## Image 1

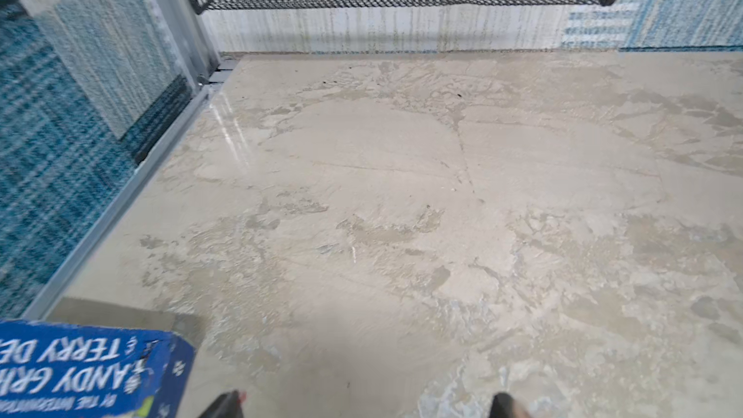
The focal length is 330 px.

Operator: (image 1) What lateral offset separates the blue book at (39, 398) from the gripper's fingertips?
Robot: 14.3 cm left
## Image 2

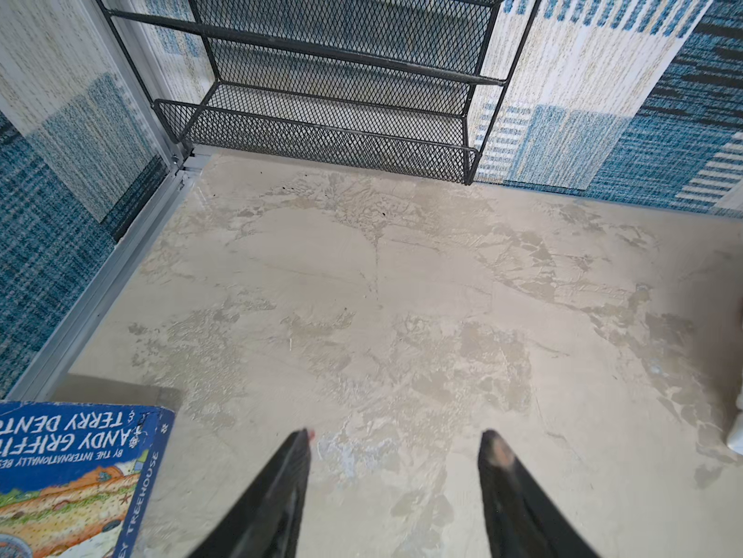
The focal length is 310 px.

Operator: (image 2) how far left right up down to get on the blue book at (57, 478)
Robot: 22.8 cm left / 12.7 cm down
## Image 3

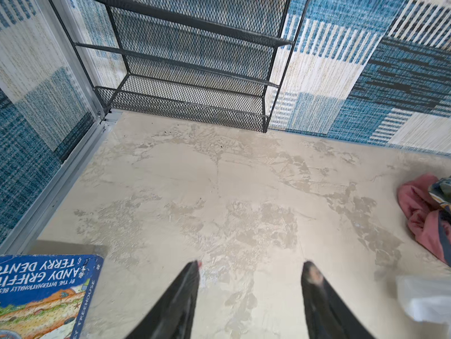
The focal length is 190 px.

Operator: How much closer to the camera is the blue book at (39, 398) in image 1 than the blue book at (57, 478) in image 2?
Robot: 6.6 cm
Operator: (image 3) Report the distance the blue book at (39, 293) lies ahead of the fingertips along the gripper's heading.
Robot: ~8.3 cm
